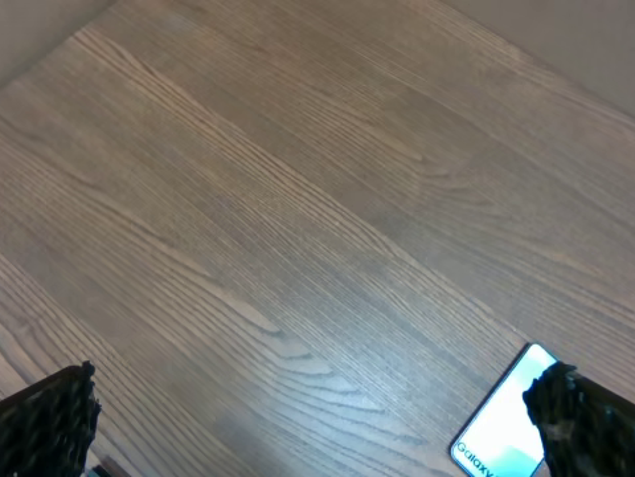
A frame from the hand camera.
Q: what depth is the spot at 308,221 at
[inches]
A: 19.8in
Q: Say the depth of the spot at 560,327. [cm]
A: 49.5cm
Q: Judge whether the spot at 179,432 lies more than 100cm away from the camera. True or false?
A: False
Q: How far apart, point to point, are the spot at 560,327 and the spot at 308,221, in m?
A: 0.311m
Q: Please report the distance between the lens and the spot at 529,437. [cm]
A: 44.8cm
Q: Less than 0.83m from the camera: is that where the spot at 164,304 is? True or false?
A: True
